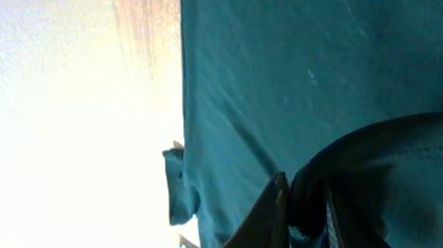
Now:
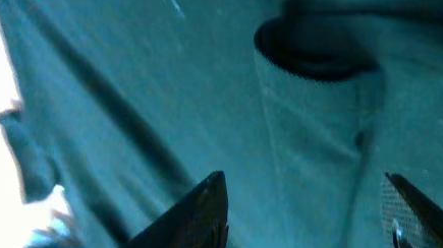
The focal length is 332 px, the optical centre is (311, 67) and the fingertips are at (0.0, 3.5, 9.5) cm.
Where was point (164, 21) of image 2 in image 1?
[301, 87]
